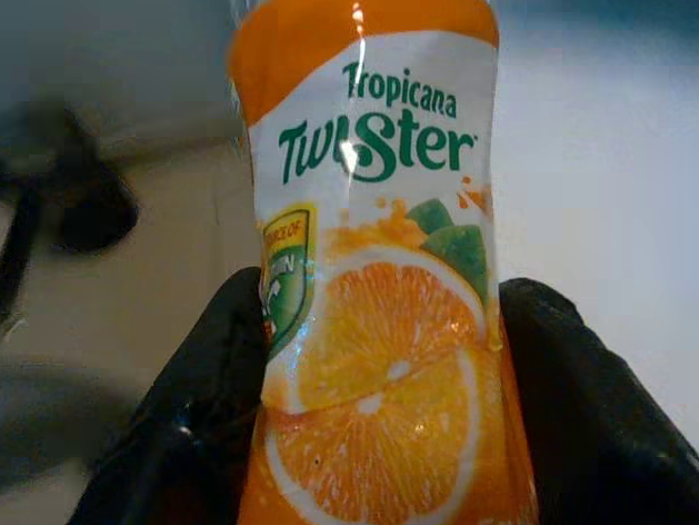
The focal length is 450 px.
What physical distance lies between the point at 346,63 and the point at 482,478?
65mm

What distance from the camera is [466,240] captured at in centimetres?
7.1

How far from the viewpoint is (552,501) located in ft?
0.214

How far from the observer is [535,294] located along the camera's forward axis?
0.080m

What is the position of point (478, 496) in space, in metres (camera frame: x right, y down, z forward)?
(0.017, 0.031, 0.061)

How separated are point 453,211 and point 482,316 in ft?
0.056

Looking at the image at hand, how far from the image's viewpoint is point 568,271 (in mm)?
167

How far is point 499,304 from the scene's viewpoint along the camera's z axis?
7.5cm

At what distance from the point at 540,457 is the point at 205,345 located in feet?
0.179

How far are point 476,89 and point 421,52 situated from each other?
1.2 cm

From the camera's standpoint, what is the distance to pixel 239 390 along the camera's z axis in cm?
6.5

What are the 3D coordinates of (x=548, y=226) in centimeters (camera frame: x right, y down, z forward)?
(7.9, -1.4, 17.7)

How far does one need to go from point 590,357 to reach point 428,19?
0.194ft

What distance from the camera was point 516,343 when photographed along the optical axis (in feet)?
0.255

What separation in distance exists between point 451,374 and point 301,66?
54 millimetres

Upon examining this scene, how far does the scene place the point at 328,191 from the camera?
70mm

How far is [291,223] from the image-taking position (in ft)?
0.237

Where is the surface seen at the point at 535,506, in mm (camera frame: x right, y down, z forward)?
(27, 36, 66)
